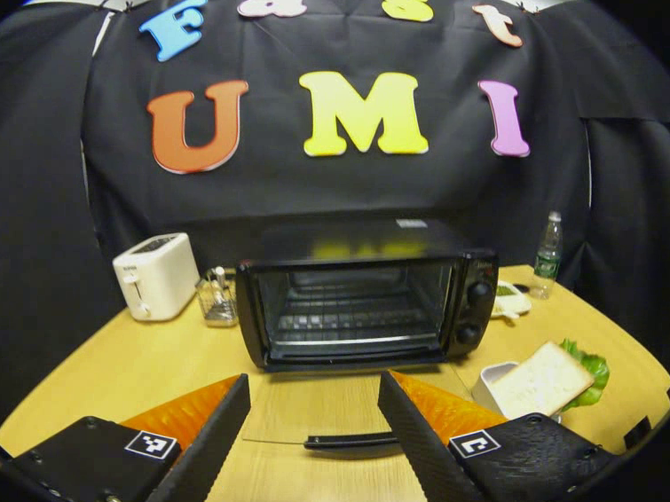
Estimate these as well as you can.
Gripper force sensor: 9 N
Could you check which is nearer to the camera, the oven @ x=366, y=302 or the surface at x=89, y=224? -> The oven @ x=366, y=302.
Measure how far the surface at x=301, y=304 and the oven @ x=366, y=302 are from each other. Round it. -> Approximately 11 cm.
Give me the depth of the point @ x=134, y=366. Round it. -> Approximately 34 cm.
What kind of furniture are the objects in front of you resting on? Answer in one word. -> Table
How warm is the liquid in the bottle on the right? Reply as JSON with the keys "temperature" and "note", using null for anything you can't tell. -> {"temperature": null, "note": "The temperature can't be told from a photo."}
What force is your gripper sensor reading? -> My gripper force sensor is reading 9 N.
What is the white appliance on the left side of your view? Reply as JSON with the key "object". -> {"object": "toaster"}
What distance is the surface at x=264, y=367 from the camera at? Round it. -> Approximately 35 cm.
